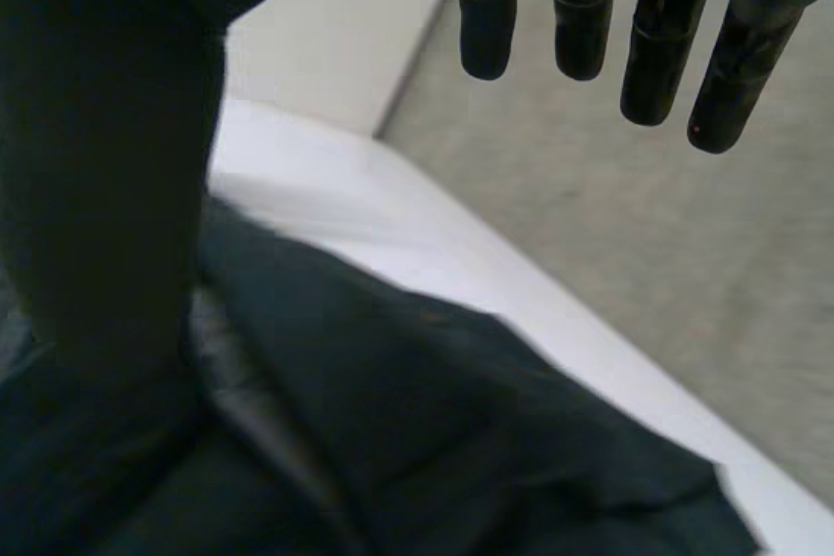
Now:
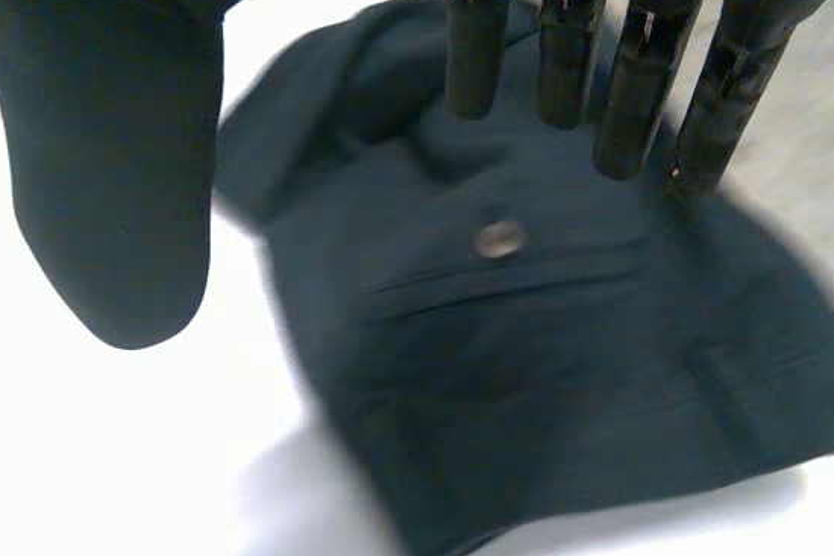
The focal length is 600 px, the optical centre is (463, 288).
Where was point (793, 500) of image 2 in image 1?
out of view
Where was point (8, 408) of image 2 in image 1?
out of view
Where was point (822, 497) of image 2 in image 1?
out of view
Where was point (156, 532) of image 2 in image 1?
out of view
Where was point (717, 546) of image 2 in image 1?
out of view
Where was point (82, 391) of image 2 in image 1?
out of view
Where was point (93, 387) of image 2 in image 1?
out of view
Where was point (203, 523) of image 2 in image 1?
out of view
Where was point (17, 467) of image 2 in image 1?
out of view
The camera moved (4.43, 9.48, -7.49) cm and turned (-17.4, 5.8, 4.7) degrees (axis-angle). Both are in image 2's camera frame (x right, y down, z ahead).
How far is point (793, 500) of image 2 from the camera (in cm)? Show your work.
Match in image 1: out of view, so can't triangulate
Depth by eye ≈ 39.9 cm
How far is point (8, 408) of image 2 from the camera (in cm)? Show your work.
Match in image 1: out of view, so can't triangulate
Depth by eye ≈ 32.9 cm
